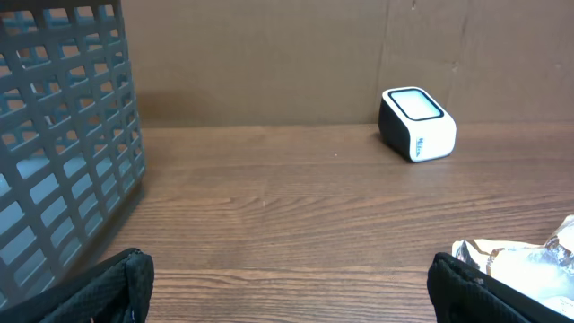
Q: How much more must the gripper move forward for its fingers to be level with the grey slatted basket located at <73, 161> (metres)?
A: The approach-axis offset between the TCP and the grey slatted basket located at <73, 161> is 0.164 metres.
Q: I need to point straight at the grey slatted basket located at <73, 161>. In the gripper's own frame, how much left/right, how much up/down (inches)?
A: The sideways and vertical offset from the gripper's axis to the grey slatted basket located at <73, 161> is 7.7 inches left and 1.6 inches down.
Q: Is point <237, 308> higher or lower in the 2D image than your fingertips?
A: Point <237, 308> is lower in the 2D image.
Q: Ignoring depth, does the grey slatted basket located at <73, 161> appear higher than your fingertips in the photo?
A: Yes.
